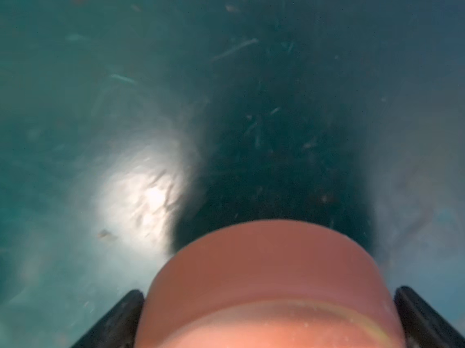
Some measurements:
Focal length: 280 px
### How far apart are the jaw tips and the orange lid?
0.026 m

